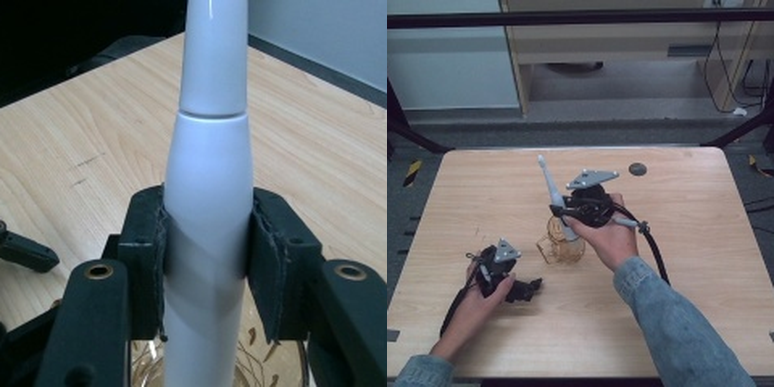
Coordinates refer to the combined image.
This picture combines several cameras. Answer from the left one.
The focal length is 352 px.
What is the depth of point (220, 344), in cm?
10.2
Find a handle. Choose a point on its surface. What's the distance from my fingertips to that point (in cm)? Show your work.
Where the fingertips would meet: pixel (202, 213), depth ≈ 11.2 cm
Handle: pixel (209, 161), depth ≈ 8.3 cm
Forward = object depth - fingertip depth = 8.3 - 11.2 = -2.9 cm
Right of the fingertips ≈ -0.1 cm
Down from the fingertips ≈ -1.4 cm
Straight-line distance = √(forward² + right² + down²) = √((-2.9)² + (-0.1)² + (-1.4)²) = 3.2 cm
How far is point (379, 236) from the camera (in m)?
0.267
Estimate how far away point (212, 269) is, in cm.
9.1
